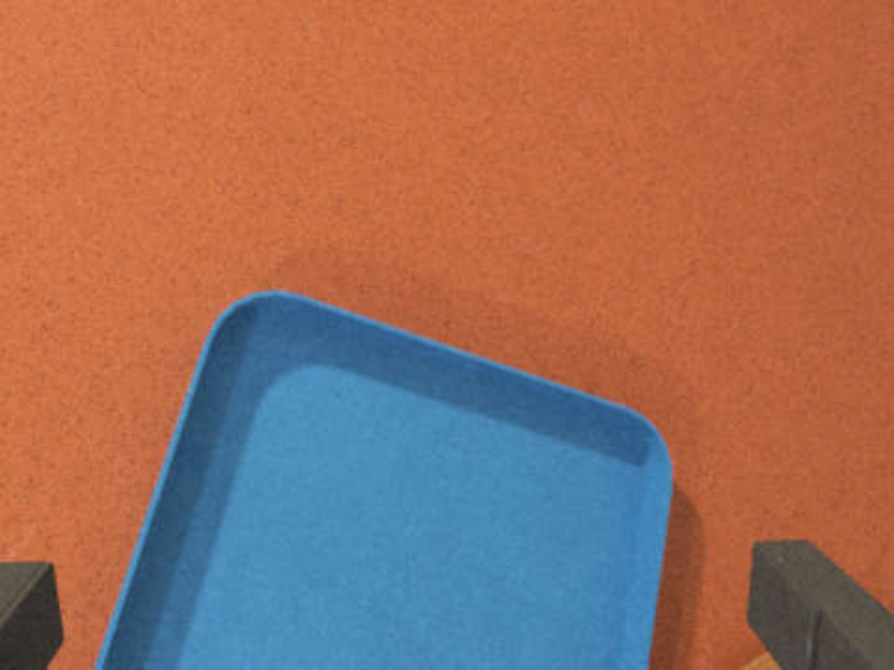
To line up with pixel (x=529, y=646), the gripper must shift right.
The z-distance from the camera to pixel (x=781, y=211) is 43.0 centimeters.
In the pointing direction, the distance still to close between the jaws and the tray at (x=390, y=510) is 18.8 centimeters.
